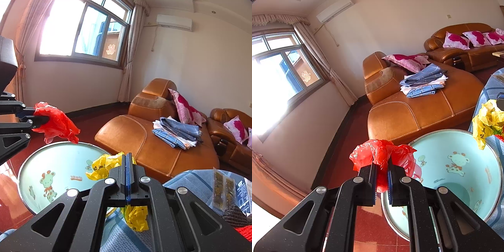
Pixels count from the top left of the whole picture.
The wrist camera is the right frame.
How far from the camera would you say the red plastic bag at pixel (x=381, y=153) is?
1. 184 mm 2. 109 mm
2
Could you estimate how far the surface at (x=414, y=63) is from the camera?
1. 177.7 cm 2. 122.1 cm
2
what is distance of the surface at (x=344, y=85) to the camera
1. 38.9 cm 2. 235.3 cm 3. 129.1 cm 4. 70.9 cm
2
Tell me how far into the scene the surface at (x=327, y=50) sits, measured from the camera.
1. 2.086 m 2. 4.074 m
1
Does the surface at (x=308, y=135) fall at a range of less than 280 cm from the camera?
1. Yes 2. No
1
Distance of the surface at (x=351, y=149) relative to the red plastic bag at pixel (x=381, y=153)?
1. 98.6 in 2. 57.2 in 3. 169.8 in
2
